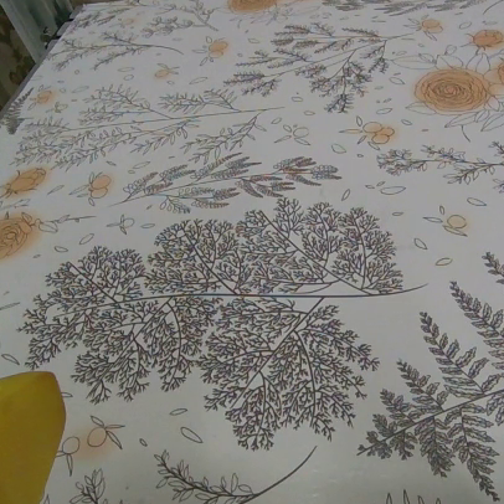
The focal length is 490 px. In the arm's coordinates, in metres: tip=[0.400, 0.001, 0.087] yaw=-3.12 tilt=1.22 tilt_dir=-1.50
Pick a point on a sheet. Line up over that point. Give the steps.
Sheet: at (303, 231)
Spot straight below the gripper: (330, 490)
Offset right in the picture ≈ -0.006 m
Offset up in the picture ≈ 0.101 m
Picture right, in the arm's axes = (cos(yaw), sin(yaw)) = (cos(-3.12), sin(-3.12)) = (-1.000, -0.022)
Picture up, in the arm's axes = (-sin(yaw), cos(yaw)) = (0.022, -1.000)
Move = offset right · picture right + offset up · picture up = -0.006 · (-1.000, -0.022) + 0.101 · (0.022, -1.000) = (0.008, -0.101) m
Target = tip + move = (0.400, 0.001) + (0.008, -0.101) = (0.408, -0.100) m
Distance to move = √(0.008² + (-0.101)²) = 0.101 m
Lined up already (within 0.02 m)? 0.101 ≥ 0.02, so no
